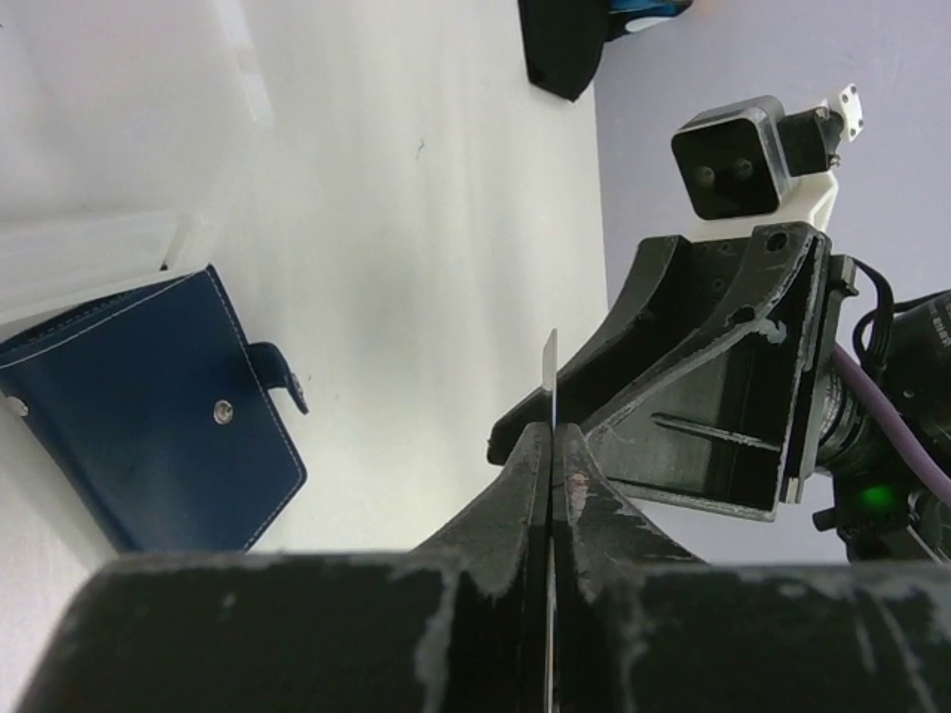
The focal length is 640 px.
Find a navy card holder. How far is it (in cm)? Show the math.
Location: (132, 382)
Edges: (71, 483), (262, 343)
Size in the image = √((262 - 71)² + (483 - 343)²) = 237 px
Actual size ≈ 8.1 cm
Distance from the camera = focal length × actual size / size in the image = 640 × 8.1 / 237 = 21.9 cm
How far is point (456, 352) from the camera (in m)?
0.429
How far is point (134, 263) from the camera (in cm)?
19.0
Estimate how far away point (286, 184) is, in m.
0.294
